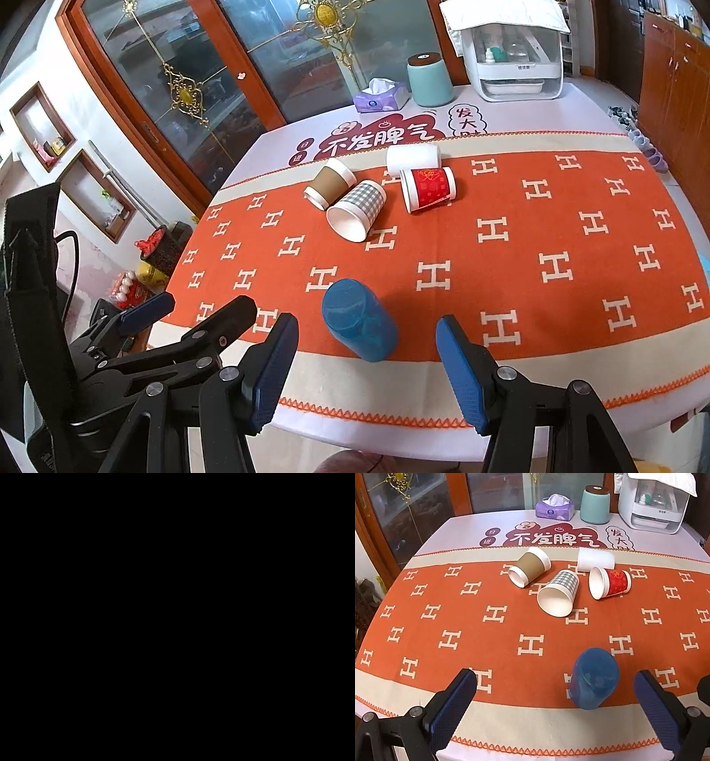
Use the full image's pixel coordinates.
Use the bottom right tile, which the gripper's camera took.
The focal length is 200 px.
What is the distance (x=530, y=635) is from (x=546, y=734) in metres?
0.191

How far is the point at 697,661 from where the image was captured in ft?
0.993

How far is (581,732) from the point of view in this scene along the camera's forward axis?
0.877 ft

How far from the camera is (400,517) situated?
91.8 centimetres

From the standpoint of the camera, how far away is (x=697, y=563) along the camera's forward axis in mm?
499

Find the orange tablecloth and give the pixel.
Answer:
(485, 642)

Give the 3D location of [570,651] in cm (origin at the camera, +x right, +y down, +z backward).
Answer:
(7.0, 6.5, -36.1)

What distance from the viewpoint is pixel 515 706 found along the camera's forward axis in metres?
0.306

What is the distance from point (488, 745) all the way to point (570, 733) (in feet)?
0.443

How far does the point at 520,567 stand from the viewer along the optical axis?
43.7 cm

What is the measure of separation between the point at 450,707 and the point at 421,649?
37.1 cm

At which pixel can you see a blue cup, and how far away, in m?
(595,678), 0.224 m

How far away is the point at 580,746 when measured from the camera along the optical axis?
253 millimetres

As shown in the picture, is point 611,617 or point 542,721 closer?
point 542,721

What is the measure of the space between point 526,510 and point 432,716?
879 mm

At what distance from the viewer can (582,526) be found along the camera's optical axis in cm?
65.7

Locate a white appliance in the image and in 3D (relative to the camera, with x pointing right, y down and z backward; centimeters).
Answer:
[654,499], at (44.2, -44.9, -53.1)

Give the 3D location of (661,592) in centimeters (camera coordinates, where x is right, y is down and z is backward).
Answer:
(33.5, -6.4, -42.9)

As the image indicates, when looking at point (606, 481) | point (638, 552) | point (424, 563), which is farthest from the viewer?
point (606, 481)

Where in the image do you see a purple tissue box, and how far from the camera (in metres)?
(555, 509), 0.669 metres

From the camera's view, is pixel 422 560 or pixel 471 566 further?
pixel 422 560

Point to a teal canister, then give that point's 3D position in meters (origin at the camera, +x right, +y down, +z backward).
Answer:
(595, 505), at (0.219, -0.411, -0.606)
